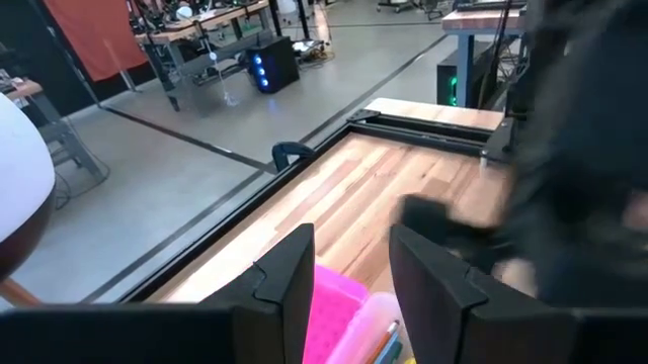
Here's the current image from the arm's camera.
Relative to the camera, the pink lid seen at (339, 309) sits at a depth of forty-one centimetres.
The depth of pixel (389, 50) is four hundred twenty-three centimetres.
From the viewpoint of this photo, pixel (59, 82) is three hundred eighty centimetres away.
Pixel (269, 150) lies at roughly two hundred sixty-six centimetres from the camera.
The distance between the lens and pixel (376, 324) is forty centimetres.
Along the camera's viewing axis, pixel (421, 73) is three hundred forty centimetres out.
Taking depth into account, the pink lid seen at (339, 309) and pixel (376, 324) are five centimetres apart.
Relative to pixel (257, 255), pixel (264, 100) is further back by three hundred seven centimetres.
